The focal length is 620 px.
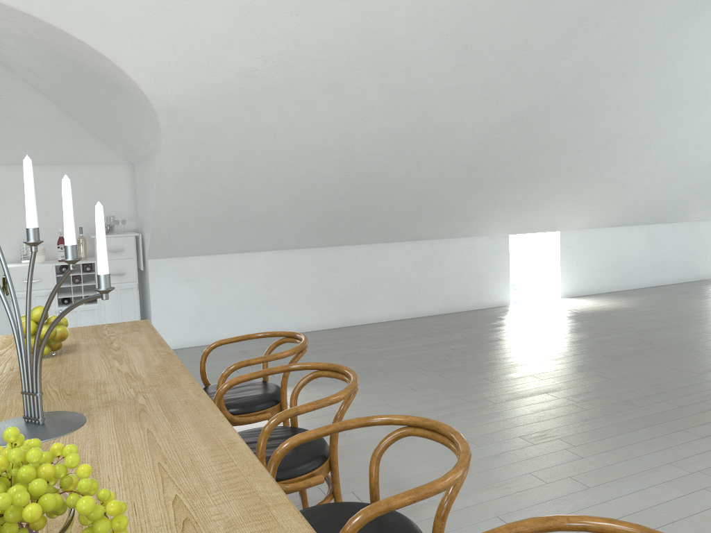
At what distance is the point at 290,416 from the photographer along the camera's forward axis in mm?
2069

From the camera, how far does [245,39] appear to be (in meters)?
4.09

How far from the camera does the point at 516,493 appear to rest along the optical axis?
2.89m

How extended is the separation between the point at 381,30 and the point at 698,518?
3.45 meters

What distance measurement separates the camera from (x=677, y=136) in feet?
22.7

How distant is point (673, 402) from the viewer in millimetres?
4047

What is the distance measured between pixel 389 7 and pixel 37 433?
3.52m

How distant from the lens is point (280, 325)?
6563 mm

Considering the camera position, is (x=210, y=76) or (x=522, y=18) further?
(x=522, y=18)

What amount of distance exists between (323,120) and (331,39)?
2.65 ft

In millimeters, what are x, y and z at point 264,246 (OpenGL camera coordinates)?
(-938, 14, -6369)

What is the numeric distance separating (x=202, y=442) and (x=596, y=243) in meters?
7.86

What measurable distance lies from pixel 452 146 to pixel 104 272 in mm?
4669

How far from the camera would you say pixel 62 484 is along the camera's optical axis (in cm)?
92

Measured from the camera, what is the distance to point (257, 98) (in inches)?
180

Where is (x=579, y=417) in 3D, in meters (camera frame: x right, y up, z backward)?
(1.40, -1.06, -3.83)

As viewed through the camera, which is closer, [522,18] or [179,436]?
[179,436]

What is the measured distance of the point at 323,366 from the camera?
8.36ft

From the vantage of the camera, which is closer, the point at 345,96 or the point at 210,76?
the point at 210,76

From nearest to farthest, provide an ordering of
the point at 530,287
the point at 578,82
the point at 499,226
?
the point at 578,82 < the point at 499,226 < the point at 530,287

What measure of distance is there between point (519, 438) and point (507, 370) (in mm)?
1404

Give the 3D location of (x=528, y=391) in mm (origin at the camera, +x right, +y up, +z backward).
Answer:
(1231, -1021, -4390)

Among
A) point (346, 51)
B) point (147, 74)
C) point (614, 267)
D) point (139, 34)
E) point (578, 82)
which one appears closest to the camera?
point (139, 34)
